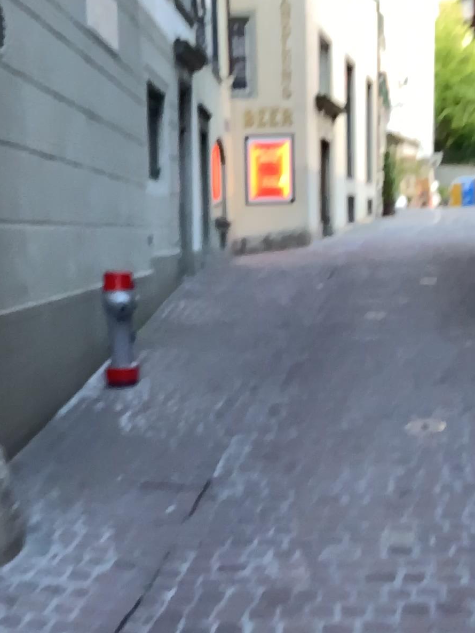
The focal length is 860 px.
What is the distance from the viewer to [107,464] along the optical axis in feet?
13.7

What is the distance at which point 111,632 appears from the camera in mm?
2698

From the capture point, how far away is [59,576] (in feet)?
10.1

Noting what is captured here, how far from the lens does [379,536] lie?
3.24 m

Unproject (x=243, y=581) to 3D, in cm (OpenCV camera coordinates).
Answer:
(2, 92, 298)

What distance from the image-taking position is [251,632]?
2.62 meters

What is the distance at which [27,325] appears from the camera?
14.9 ft

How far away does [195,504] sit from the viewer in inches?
144

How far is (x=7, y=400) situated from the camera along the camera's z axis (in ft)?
13.9

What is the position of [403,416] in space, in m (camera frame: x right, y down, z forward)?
(0.89, 0.54, 4.59)

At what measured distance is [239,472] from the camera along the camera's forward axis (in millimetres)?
3976
